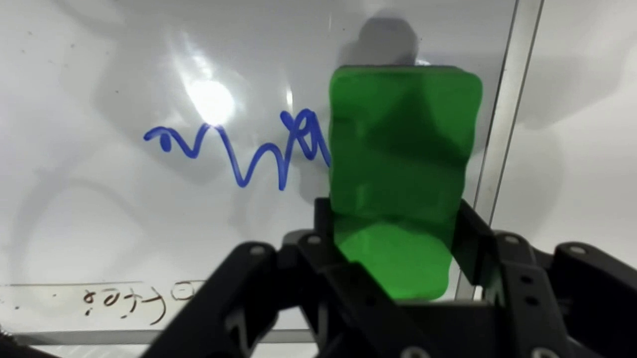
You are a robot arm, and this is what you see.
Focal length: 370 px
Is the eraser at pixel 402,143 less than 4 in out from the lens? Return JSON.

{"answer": false}

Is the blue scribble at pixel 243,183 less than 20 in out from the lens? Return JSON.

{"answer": true}

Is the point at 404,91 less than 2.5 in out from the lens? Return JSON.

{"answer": false}

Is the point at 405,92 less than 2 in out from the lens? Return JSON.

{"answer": false}

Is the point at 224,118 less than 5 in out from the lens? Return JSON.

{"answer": false}

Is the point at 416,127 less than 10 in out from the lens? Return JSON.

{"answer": true}

